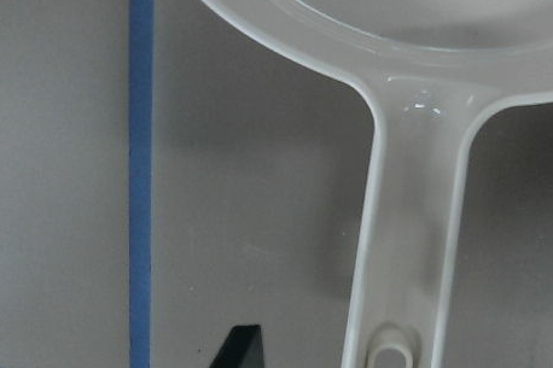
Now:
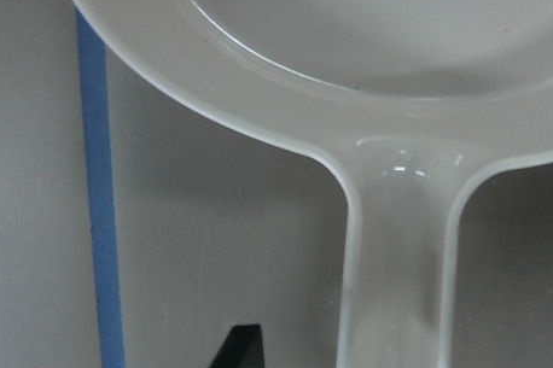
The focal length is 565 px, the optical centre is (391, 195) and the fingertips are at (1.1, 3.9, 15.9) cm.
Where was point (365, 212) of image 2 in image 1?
[389, 137]
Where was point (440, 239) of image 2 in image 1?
[451, 169]
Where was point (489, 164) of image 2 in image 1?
[498, 101]
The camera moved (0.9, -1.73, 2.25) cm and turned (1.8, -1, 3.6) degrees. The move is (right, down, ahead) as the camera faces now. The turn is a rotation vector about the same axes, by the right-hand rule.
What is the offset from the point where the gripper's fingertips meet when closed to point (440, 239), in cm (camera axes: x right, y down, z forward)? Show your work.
Same point in image 1: (451, 169)
Lens distortion: small
Without the rotation = (451, 169) rotated by (-1.8, 1, -3.6) degrees = (460, 183)
Parallax in y = 183 - 239 = -56 px
Pixels from centre = 183 - 195 = -12 px
Depth = (focal length * move down - pixels from centre * move ahead) / parallax = (565 * (-1.73) - (-12) * 2.25) / (-56) = (-977.45 - (-27)) / (-56) = -950.45 / (-56) = 17.0 cm
Right of the camera = (x - centre x) * depth / focal length = (440 - 391) * 17.0 / 565 = 1.5 cm
Down from the camera = (y - centre y) * depth / focal length = (239 - 195) * 17.0 / 565 = 1.3 cm
Offset = (right, down, depth) - fingertips = (1.5, 1.3, 17.0) - (1.1, 3.9, 15.9) = (0.4, -2.6, 1.1) cm
Between the fingers? no
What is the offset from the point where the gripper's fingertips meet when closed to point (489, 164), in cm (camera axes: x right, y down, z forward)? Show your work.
Same point in image 1: (498, 101)
Lens distortion: small
Without the rotation = (498, 101) rotated by (-1.8, 1, -3.6) degrees = (502, 112)
Parallax in y = 112 - 164 = -52 px
Pixels from centre = 112 - 195 = -83 px
Depth = (focal length * move down - pixels from centre * move ahead) / parallax = (565 * (-1.73) - (-83) * 2.25) / (-52) = (-977.45 - (-186.75)) / (-52) = -790.7 / (-52) = 15.2 cm
Right of the camera = (x - centre x) * depth / focal length = (489 - 391) * 15.2 / 565 = 2.6 cm
Down from the camera = (y - centre y) * depth / focal length = (164 - 195) * 15.2 / 565 = -0.8 cm
Offset = (right, down, depth) - fingertips = (2.6, -0.8, 15.2) - (1.1, 3.9, 15.9) = (1.5, -4.7, -0.7) cm
Between the fingers? no
